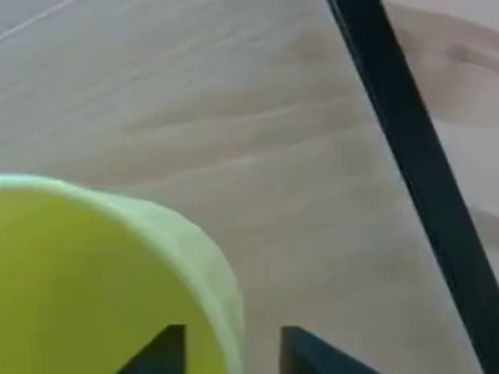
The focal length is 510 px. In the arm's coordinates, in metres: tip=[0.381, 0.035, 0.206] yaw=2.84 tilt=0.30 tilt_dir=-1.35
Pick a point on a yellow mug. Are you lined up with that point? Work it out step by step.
Yellow mug: pixel (2, 292)
Where the gripper would land: (247, 349)
Error right in the image ≈ -0.060 m
Error up in the image ≈ 0.010 m
Image right, in the arm's axes = (cos(yaw), sin(yaw)) = (cos(2.84), sin(2.84)) = (-0.955, 0.297)
Image up, in the arm's axes = (-sin(yaw), cos(yaw)) = (-0.297, -0.955)
Move = error right * image right + error up * image up = -0.060 * (-0.955, 0.297) + 0.010 * (-0.297, -0.955) = (0.054, -0.027) m
Target = tip + move = (0.381, 0.035) + (0.054, -0.027) = (0.435, 0.008) m
Length of the move = sqrt(0.054^2 + (-0.027)^2) = 0.060 m
Lined up (within 0.02 m)? 0.060 >= 0.02, so no
